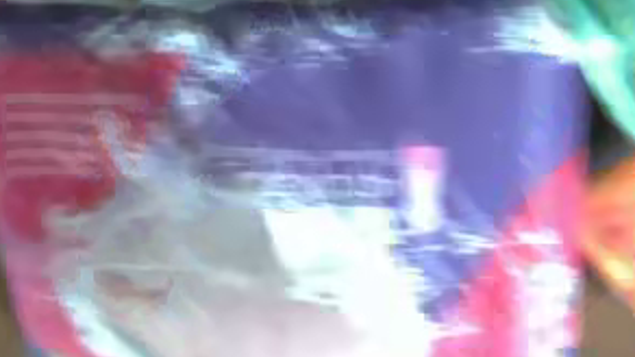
the surface at (390, 88) observed depth (cm) ... 13.1
distance to the surface at (66, 238) minus distance to the surface at (381, 29) (cm) ... 2.3
camera depth of the surface at (305, 190) (cm) ... 13.8
the surface at (573, 136) distance from lens (cm) ... 13.7
estimated 3D distance, the surface at (629, 103) to the surface at (66, 238) (cm) ... 11.6
